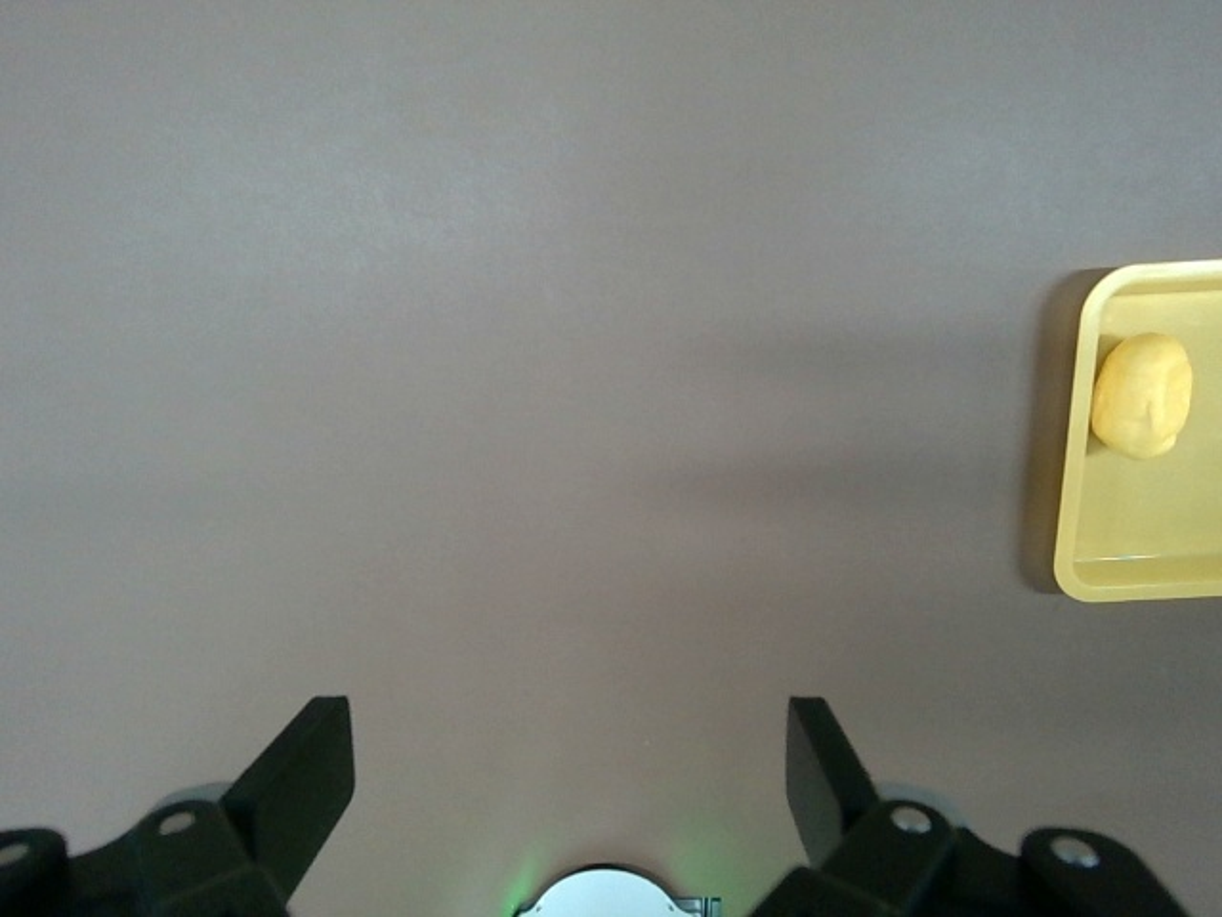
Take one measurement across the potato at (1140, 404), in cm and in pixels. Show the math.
Real size ≈ 8.7 cm
Endpoints: (1133, 457), (1151, 334)
Apparent size = √((1151 − 1133)² + (457 − 334)²) = 124 px
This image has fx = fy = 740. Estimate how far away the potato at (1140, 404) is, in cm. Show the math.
Distance from the camera = focal length × real size / apparent size = 740 × 8.7 / 124 = 51.9 cm
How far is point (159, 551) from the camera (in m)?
0.60
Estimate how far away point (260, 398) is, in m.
0.57
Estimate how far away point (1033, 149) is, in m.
0.52
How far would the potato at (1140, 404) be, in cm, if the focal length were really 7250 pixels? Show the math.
Distance from the camera = focal length × real size / apparent size = 7250 × 8.7 / 124 = 508.7 cm
